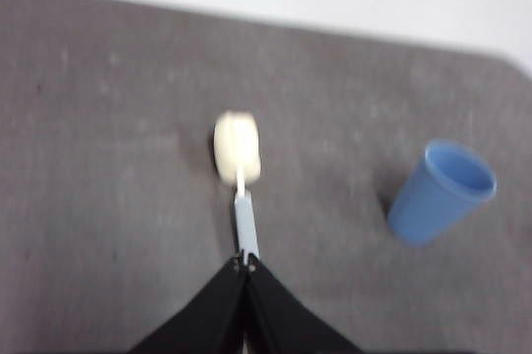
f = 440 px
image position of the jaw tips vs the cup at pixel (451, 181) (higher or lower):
lower
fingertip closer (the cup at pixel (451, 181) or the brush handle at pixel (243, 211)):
the brush handle
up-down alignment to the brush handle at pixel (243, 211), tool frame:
down: 12.4 cm
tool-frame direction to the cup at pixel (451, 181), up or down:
down
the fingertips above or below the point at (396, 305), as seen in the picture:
above
